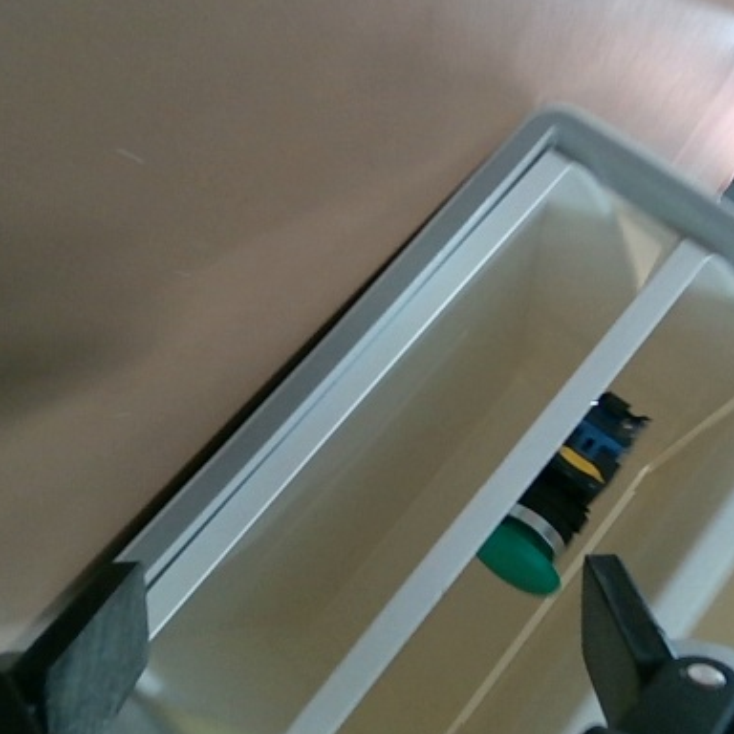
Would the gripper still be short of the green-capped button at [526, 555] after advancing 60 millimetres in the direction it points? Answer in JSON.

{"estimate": true}

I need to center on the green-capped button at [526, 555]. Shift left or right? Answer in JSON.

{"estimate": "right"}

